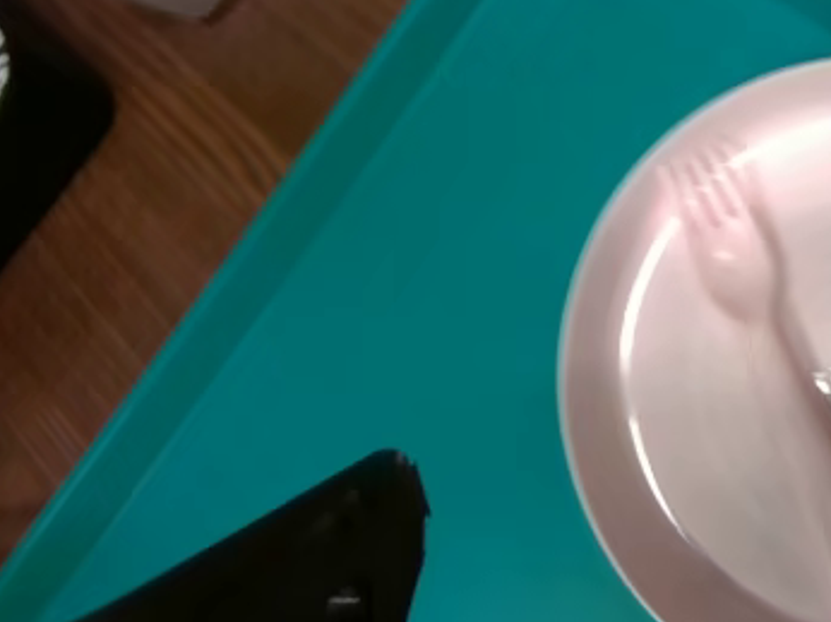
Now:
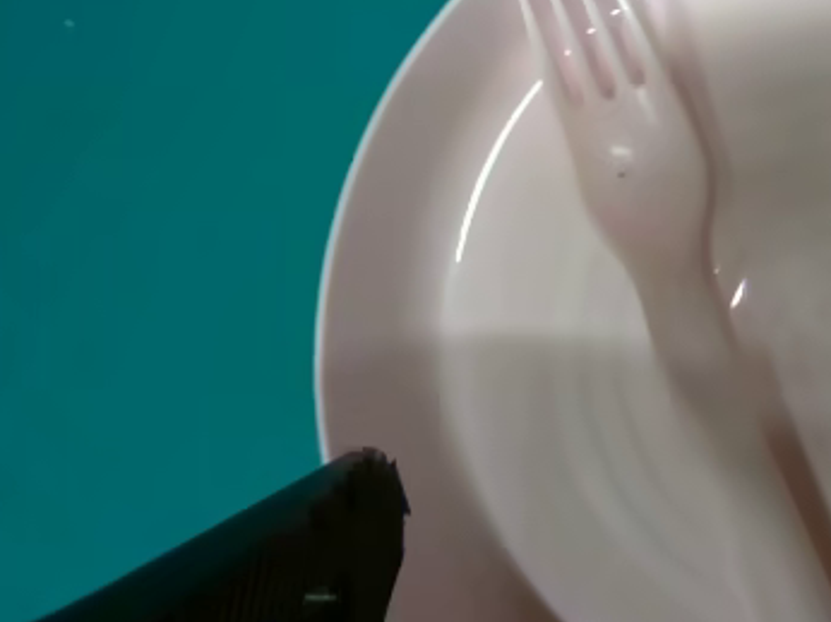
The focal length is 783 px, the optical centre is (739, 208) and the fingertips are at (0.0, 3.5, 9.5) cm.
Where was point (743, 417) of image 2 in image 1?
[811, 420]
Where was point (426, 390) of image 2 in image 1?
[617, 413]
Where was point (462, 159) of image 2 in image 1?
[634, 269]
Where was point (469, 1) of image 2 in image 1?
[635, 180]
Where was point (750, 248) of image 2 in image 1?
[805, 307]
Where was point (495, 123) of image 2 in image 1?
[651, 246]
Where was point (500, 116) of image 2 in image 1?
[653, 242]
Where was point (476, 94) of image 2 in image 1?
[641, 232]
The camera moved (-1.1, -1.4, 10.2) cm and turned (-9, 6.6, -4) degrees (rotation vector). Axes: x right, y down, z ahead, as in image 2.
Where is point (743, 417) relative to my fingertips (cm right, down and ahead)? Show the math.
Same point in image 1: (811, 420)
Lens distortion: small
Corrected for the turn = (811, 420) rotated by (9, -6.6, 4) degrees = (709, 293)
Shift in y = 293 − 417 = -124 px
Pixels from centre = 293 − 208 = 85 px
Depth = (focal length × move down − pixels from centre × move ahead) ÷ shift = (783 × (-1.4) − 85 × 10.2) ÷ (-124) = (-1096.2 − 867) ÷ (-124) = -1963.2 ÷ (-124) = 15.8 cm
Right of the camera = (x − centre x) × depth ÷ focal length = (743 − 739) × 15.8 ÷ 783 = 0.1 cm
Down from the camera = (y − centre y) × depth ÷ focal length = (417 − 208) × 15.8 ÷ 783 = 4.2 cm
From the fingertips = (right, down, depth) − fingertips = (0.1, 4.2, 15.8) − (0.0, 3.5, 9.5) = (0.1, 0.7, 6.3) cm
Would the fingertips close on that exact spot? no
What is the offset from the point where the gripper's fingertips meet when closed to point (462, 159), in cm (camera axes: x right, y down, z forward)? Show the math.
Same point in image 1: (634, 269)
Lens distortion: small
Corrected for the turn = (634, 269) rotated by (9, -6.6, 4) degrees = (540, 135)
Shift in x = 540 − 462 = 78 px
Pixels from centre = 540 − 739 = -199 px
Depth = (focal length × move right − pixels from centre × move ahead) ÷ shift = (783 × (-1.1) − (-199) × 10.2) ÷ 78 = (-861.3 − (-2029.8)) ÷ 78 = 1168.5 ÷ 78 = 15.0 cm
Right of the camera = (x − centre x) × depth ÷ focal length = (462 − 739) × 15.0 ÷ 783 = -5.3 cm
Down from the camera = (y − centre y) × depth ÷ focal length = (159 − 208) × 15.0 ÷ 783 = -0.9 cm
From the fingertips = (right, down, depth) − fingertips = (-5.3, -0.9, 15.0) − (0.0, 3.5, 9.5) = (-5.3, -4.4, 5.5) cm
Would the fingertips close on that exact spot? no
